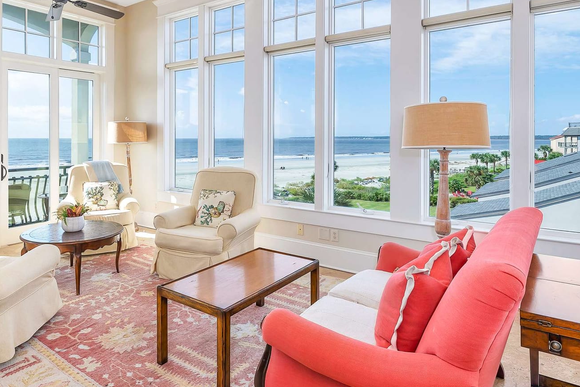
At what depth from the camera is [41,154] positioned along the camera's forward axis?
4.67m

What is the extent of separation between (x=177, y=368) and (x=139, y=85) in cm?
436

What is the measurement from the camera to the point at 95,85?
5.23 meters

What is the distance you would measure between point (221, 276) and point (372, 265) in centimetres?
188

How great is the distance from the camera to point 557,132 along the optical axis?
3300 millimetres

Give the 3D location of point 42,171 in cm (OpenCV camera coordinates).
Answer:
(-311, -27, 470)

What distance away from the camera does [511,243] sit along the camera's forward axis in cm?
149

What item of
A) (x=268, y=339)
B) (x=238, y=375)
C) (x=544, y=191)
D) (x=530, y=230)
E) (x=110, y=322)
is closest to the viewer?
(x=268, y=339)

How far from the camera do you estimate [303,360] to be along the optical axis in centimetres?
143

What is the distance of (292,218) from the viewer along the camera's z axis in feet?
14.3

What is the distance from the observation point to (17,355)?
2.16m

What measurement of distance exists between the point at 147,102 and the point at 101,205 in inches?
68.2

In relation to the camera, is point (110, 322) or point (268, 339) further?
point (110, 322)

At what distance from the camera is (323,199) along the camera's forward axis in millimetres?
4207

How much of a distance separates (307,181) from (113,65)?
328 cm

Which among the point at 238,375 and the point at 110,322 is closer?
the point at 238,375

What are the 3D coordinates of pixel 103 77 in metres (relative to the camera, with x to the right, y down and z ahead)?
(-2.59, -1.61, 5.28)

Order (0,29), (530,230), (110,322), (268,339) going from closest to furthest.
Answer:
(268,339), (530,230), (110,322), (0,29)

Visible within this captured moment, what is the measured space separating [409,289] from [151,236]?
4261 mm

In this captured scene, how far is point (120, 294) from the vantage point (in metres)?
3.12

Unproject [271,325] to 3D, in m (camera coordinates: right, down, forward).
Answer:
(-0.08, 0.48, 1.50)

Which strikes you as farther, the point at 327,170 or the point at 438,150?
the point at 327,170

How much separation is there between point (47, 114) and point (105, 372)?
387 cm
